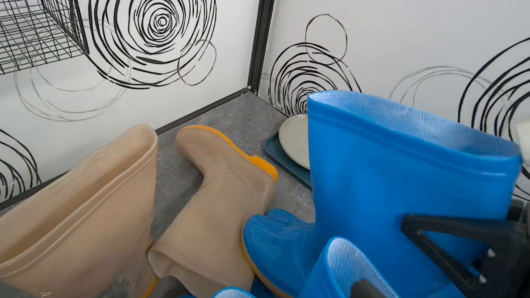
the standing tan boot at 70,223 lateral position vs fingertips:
Left by 14.1 cm.
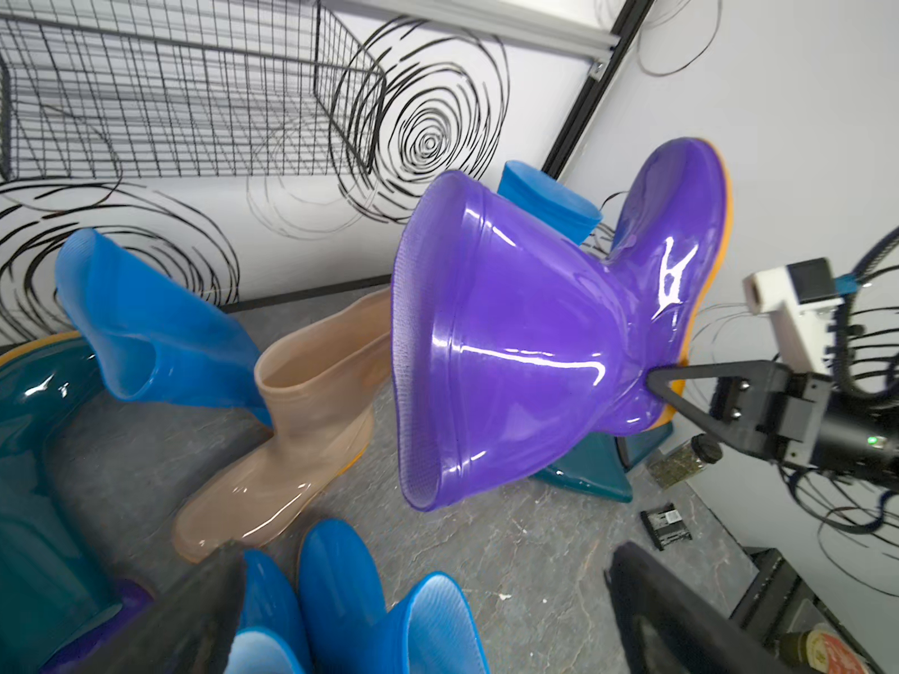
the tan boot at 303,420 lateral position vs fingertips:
Left by 10.3 cm.
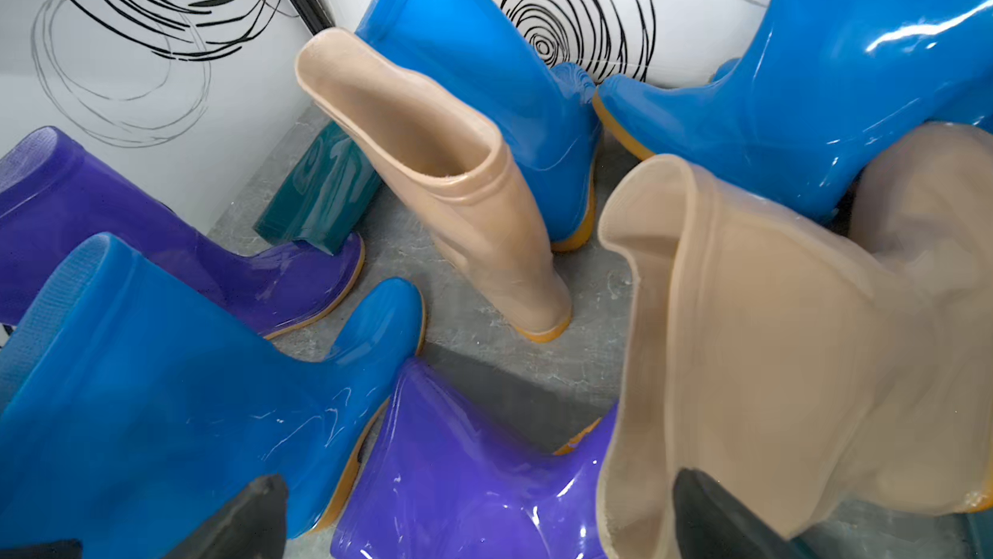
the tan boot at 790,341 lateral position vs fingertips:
Right by 13.0 cm.
